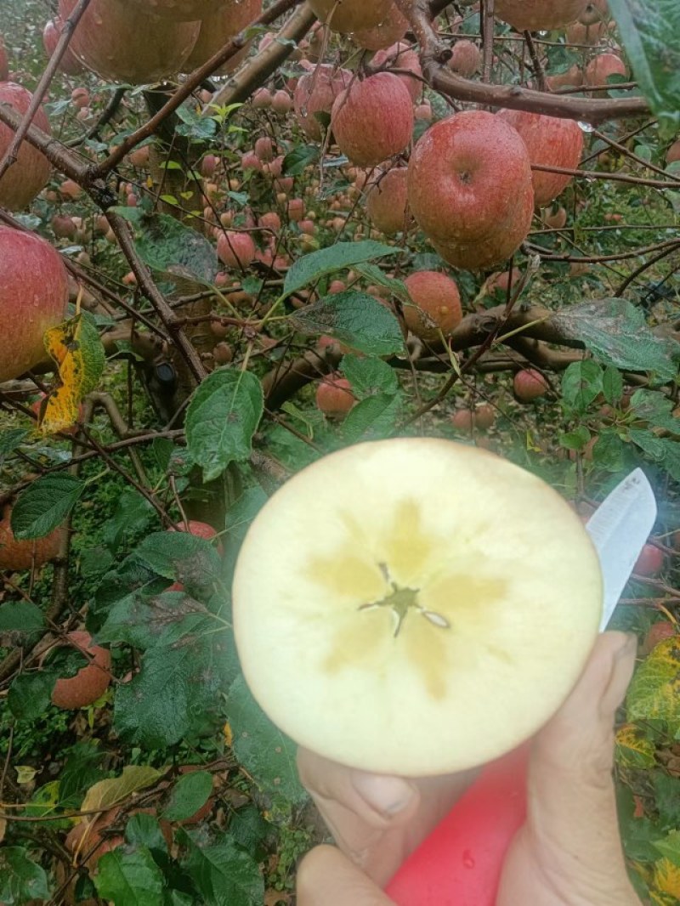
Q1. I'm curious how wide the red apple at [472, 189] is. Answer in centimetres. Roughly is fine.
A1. 9 centimetres

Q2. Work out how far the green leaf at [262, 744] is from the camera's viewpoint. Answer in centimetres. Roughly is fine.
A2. 41 centimetres

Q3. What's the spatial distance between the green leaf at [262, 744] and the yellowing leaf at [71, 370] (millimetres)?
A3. 199 millimetres

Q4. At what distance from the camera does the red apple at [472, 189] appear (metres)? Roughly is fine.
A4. 0.47 metres

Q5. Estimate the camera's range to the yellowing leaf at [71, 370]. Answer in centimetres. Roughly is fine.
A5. 38 centimetres

